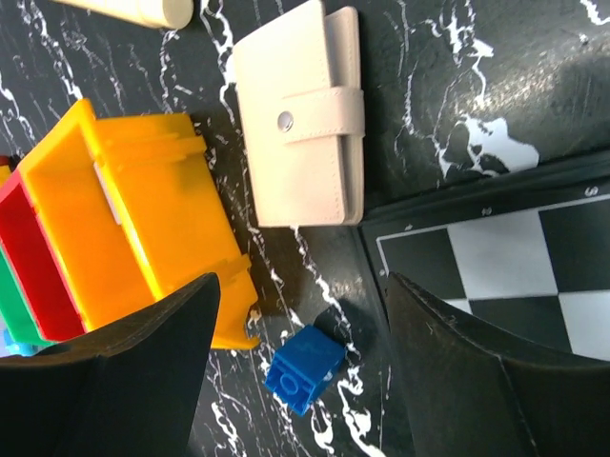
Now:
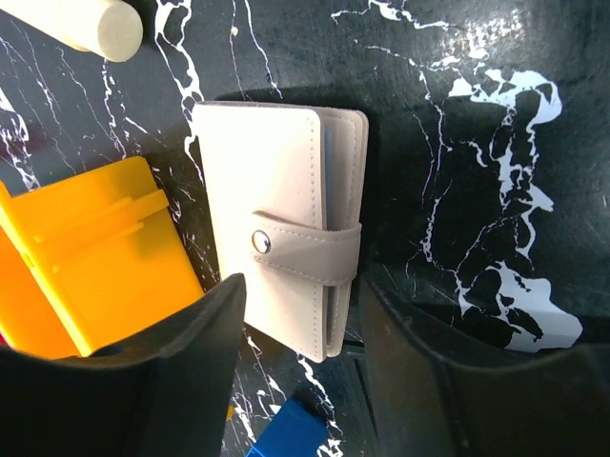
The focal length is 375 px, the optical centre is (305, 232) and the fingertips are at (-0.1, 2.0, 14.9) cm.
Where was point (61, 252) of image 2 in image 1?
[125, 157]
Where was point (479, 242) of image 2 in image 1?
[446, 101]
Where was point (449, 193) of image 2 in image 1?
[418, 67]
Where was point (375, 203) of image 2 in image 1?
[365, 94]
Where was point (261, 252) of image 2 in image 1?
[285, 131]
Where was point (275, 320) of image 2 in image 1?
[298, 200]
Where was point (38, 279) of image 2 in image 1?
[104, 178]
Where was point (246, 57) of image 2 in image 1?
[266, 8]
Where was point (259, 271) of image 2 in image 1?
[284, 154]
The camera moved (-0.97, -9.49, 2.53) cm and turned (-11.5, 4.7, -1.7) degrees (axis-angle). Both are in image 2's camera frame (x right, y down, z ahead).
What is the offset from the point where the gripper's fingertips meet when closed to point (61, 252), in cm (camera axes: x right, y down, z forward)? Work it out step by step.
Same point in image 1: (125, 157)
Lens distortion: small
Corrected for the turn = (125, 157) rotated by (11.5, -4.7, 1.7) degrees = (75, 62)
Parallax in y = 62 - 252 = -190 px
Pixels from centre = 62 - 232 = -170 px
Depth = (focal length * move down - pixels from centre * move ahead) / parallax = (375 * (-9.49) - (-170) * 2.53) / (-190) = (-3558.75 - (-430.1)) / (-190) = -3128.65 / (-190) = 16.5 cm
Right of the camera ~ -10.9 cm
Down from the camera ~ 0.9 cm
Offset = (right, down, depth) - fingertips = (-10.9, 0.9, 16.5) - (-0.1, 2.0, 14.9) = (-10.8, -1.1, 1.6) cm
Between the fingers? no
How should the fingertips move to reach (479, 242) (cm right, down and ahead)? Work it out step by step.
Same point in image 1: (446, 101)
Lens distortion: small
Corrected for the turn = (446, 101) rotated by (11.5, -4.7, 1.7) degrees = (429, 19)
Parallax in y = 19 - 242 = -223 px
Pixels from centre = 19 - 232 = -213 px
Depth = (focal length * move down - pixels from centre * move ahead) / parallax = (375 * (-9.49) - (-213) * 2.53) / (-223) = (-3558.75 - (-538.89)) / (-223) = -3019.86 / (-223) = 13.5 cm
Right of the camera = (x - centre x) * depth / focal length = (479 - 305) * 13.5 / 375 = 6.3 cm
Down from the camera = (y - centre y) * depth / focal length = (242 - 232) * 13.5 / 375 = 0.4 cm
Offset = (right, down, depth) - fingertips = (6.3, 0.4, 13.5) - (-0.1, 2.0, 14.9) = (6.4, -1.6, -1.4) cm
Between the fingers? no
